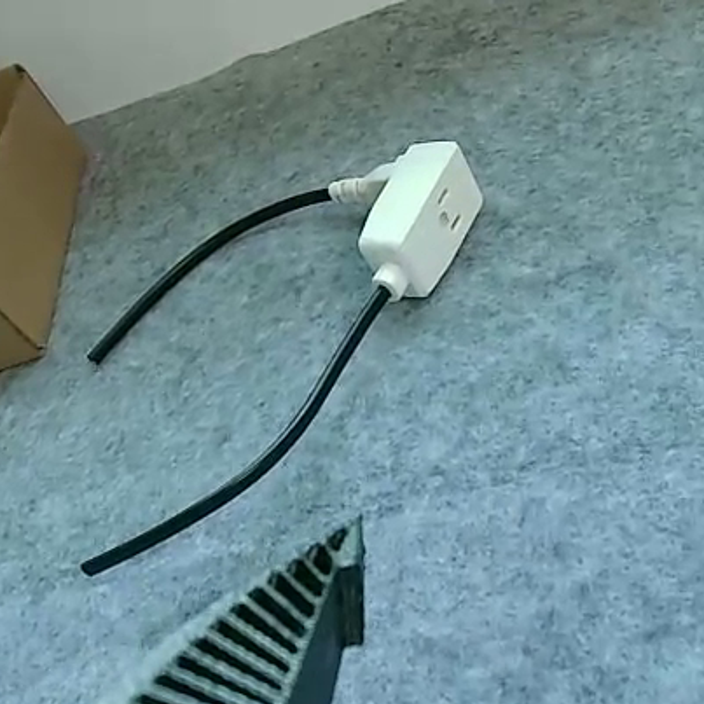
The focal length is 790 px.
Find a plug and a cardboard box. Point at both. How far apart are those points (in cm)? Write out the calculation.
Plug: pixel (425, 210), depth ≈ 31.0 cm
Cardboard box: pixel (18, 135), depth ≈ 43.6 cm
Offset in the image plane ≈ 23.3 cm
Depth offset = 43.6 - 31.0 = 12.6 cm
Distance = sqrt(offset in the image plane^2 + depth offset^2) = sqrt(23.3^2 + 12.6^2) = 26.5 cm
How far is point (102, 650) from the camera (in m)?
0.269
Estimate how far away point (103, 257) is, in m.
0.436
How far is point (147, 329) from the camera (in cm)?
38.4
